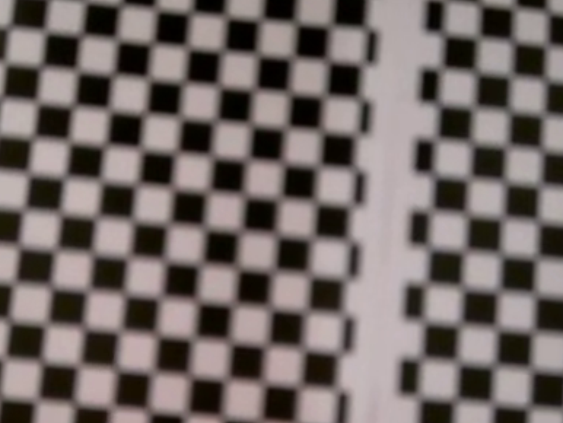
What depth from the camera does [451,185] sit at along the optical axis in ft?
0.301

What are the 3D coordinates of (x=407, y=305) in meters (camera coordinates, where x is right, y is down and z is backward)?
(0.021, 0.016, -0.089)

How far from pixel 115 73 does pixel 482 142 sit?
65 mm

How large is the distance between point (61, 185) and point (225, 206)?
0.028 metres

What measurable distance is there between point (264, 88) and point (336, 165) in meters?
0.018

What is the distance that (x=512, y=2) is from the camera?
9.7cm

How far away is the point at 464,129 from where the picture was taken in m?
0.093

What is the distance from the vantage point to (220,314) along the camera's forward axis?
0.277 feet

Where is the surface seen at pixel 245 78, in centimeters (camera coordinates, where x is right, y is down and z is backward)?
(-0.6, -2.3, -8.9)

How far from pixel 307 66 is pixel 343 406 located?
0.193ft

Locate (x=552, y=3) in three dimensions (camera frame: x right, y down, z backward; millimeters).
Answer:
(48, -37, -98)

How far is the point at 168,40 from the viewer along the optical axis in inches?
3.45

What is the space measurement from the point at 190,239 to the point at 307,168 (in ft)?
0.078

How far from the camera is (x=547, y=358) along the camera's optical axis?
0.091 meters

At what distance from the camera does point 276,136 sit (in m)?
0.089

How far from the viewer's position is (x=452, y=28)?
9.5 centimetres

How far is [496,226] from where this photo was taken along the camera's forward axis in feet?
0.302

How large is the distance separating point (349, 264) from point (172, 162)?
0.115 feet
